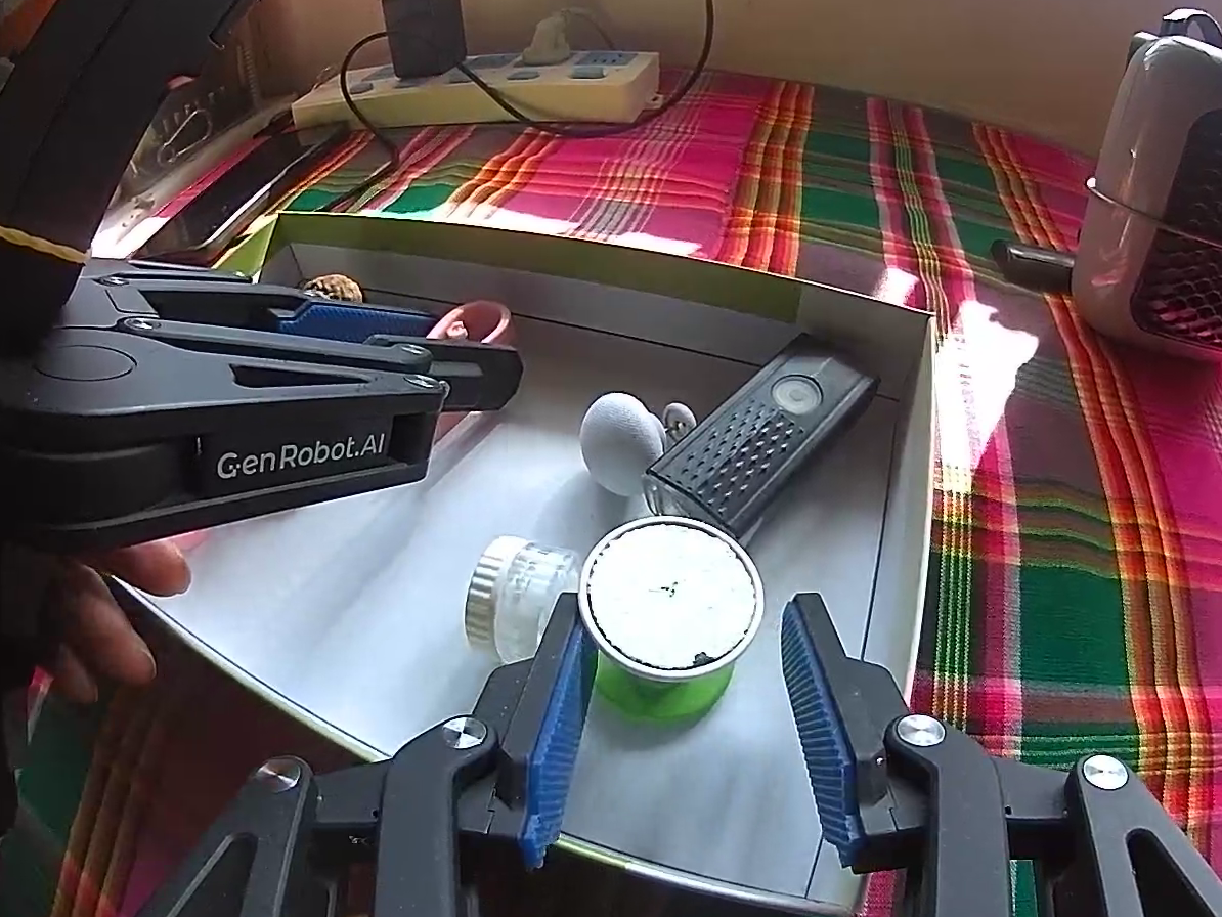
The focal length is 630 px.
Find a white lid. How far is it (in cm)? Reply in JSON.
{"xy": [673, 598], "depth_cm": 11.2}
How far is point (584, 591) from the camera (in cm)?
11.2
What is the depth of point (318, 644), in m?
0.133
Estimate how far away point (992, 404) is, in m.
0.193
